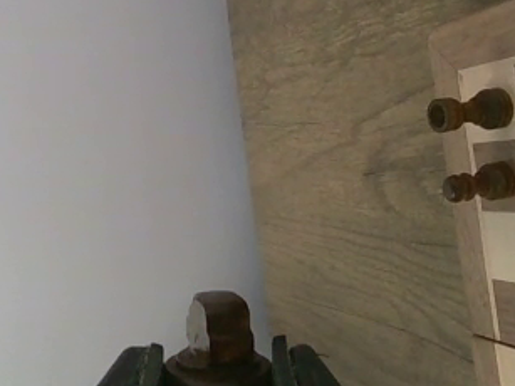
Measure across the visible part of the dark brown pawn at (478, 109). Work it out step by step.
Actual span ≈ 3.3 cm
Edge pixels: (428, 113), (511, 107)
Span in pixels = sqrt((511 - 428)^2 + (113 - 107)^2) = 83 px
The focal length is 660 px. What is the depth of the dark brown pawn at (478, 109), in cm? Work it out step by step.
Distance from the camera = focal length * actual span / span in pixels = 660 * 3.3 / 83 = 26.2 cm
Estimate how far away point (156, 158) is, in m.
0.65
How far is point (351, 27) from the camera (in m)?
0.41
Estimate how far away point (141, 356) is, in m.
0.09
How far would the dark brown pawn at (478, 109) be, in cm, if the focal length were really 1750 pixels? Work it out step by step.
Distance from the camera = focal length * actual span / span in pixels = 1750 * 3.3 / 83 = 69.6 cm
